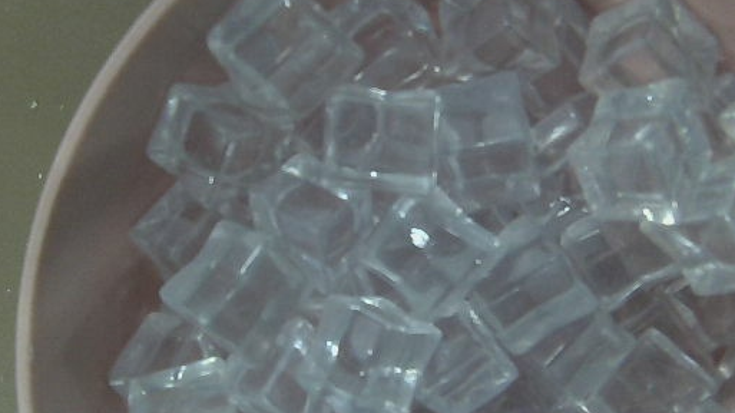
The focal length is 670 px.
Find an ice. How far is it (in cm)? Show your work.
Position in the image: (282, 50)
Endpoints: (234, 4), (326, 97)
Apparent span = √((326 - 234)² + (97 - 4)²) = 131 px
True span ≈ 2.7 cm
Depth = focal length × true span / apparent span = 670 × 2.7 / 131 = 13.8 cm
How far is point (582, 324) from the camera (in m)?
0.163
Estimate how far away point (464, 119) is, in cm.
15.1
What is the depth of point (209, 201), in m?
0.154
